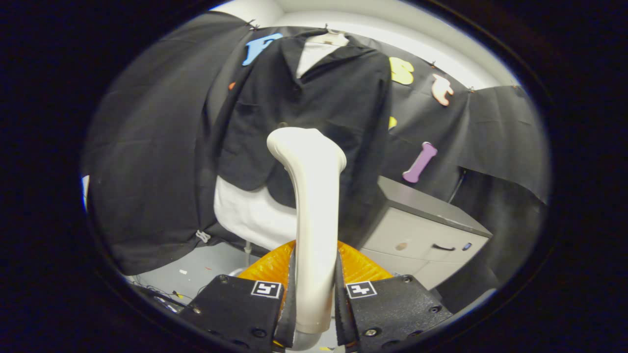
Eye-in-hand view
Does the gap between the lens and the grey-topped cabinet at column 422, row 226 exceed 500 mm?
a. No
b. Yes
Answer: a
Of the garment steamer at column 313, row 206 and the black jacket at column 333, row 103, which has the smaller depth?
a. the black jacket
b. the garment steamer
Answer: b
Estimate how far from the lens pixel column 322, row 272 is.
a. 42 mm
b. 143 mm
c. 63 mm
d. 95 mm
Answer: d
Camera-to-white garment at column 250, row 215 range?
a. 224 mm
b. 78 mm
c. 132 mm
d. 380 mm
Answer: d
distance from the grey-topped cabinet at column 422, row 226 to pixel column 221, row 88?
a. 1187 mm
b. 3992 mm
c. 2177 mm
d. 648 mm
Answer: a
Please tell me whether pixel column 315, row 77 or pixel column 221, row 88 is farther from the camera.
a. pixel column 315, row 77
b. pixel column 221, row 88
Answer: b
